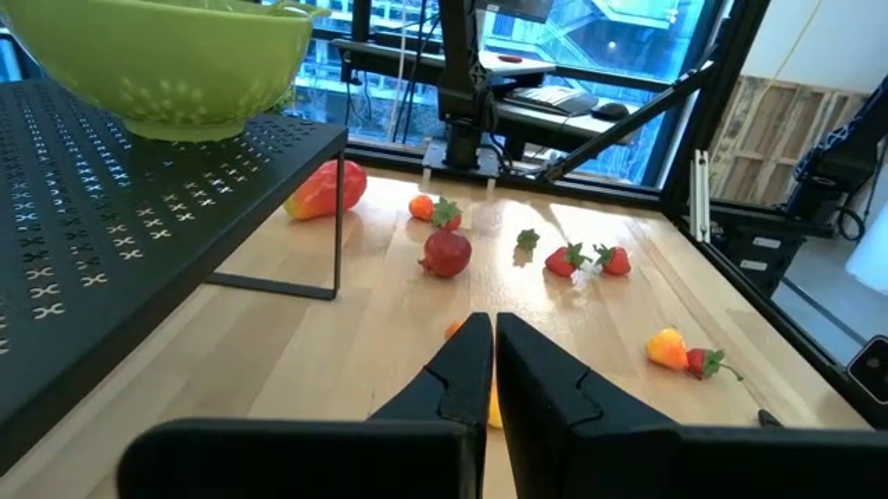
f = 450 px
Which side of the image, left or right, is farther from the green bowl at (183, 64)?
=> right
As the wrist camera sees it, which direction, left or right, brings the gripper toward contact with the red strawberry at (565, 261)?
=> right
